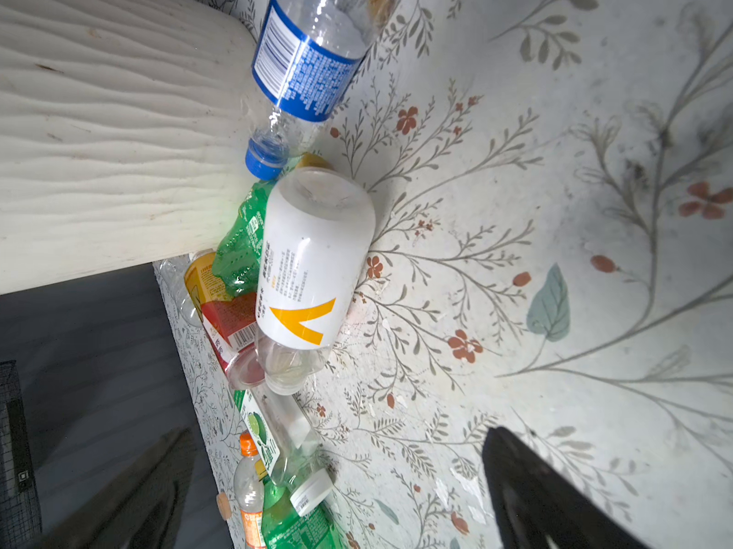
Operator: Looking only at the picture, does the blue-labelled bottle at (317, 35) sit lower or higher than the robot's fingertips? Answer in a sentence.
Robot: The blue-labelled bottle at (317, 35) is higher in the picture.
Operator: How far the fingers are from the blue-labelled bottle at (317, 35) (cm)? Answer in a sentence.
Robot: I'd put it at 17.2 centimetres.
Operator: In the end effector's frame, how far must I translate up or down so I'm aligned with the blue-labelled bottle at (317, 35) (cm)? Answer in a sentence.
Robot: The gripper should go 11.6 centimetres up.
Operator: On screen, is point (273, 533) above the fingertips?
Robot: No.
